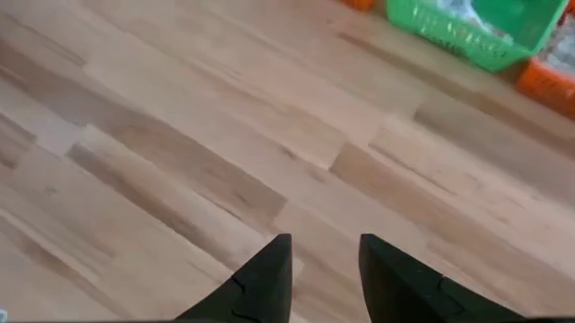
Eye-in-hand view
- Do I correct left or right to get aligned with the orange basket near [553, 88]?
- I'd say right.
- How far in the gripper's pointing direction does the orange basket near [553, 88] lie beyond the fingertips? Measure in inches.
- Approximately 8.8 in.
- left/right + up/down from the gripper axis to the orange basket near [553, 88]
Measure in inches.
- Move 8.7 in right and 1.3 in up.
